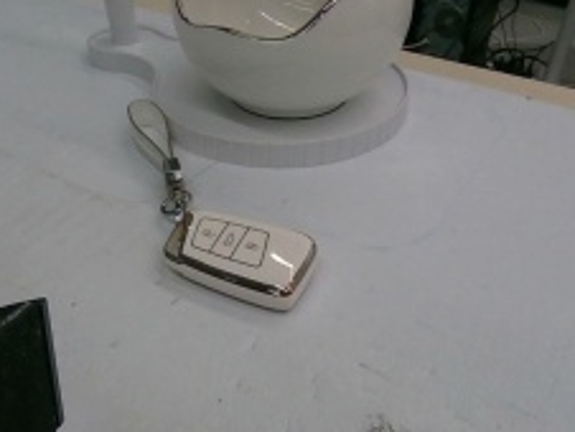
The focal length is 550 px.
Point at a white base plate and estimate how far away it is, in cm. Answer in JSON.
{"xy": [235, 138], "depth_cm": 31.1}
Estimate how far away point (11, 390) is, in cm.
7.8
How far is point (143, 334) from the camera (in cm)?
22.3
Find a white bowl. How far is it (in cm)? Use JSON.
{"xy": [291, 49], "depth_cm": 27.0}
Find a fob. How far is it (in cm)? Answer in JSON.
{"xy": [245, 257], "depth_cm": 23.2}
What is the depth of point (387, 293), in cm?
23.8
